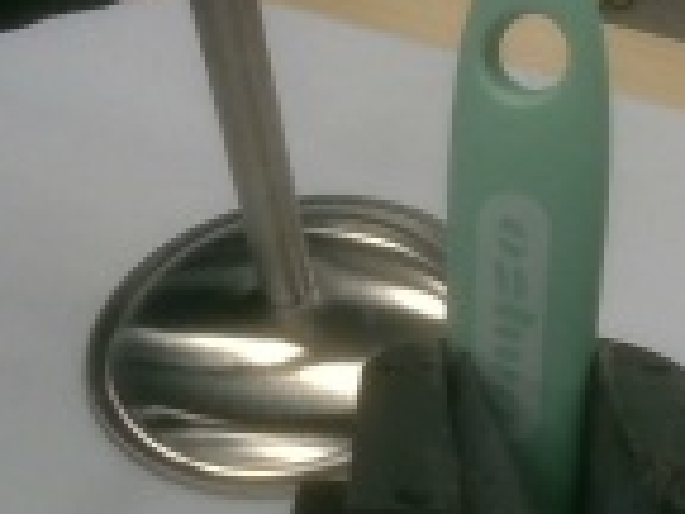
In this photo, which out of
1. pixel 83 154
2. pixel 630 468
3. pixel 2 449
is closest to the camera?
pixel 630 468

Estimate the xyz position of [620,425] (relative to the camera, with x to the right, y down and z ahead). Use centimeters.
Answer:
(2.3, 1.4, 8.3)

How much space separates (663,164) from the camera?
410 millimetres

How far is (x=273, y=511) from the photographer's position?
303mm

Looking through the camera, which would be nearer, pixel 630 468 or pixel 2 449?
pixel 630 468

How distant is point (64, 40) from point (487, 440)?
49.1cm

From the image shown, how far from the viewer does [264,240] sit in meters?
0.338

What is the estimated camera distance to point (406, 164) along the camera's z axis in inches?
16.85

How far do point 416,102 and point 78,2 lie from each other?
21.8 cm

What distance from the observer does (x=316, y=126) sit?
18.03 inches

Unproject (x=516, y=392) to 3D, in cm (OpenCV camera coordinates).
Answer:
(1.5, 1.2, 9.0)

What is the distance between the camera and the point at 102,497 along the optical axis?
1.034ft

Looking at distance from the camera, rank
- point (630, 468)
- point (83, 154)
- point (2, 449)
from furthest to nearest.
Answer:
point (83, 154)
point (2, 449)
point (630, 468)

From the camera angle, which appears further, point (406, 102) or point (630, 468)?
point (406, 102)

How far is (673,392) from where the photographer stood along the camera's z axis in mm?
88

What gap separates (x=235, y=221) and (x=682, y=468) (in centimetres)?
33.3

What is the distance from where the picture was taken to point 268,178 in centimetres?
32.1

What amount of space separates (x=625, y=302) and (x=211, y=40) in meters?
0.165

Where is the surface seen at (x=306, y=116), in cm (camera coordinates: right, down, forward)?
(-1.4, -6.0, 46.3)

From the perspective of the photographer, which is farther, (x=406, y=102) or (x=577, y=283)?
(x=406, y=102)

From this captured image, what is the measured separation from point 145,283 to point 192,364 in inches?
1.93

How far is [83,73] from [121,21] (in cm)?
5.0

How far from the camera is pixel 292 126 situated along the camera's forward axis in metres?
0.460
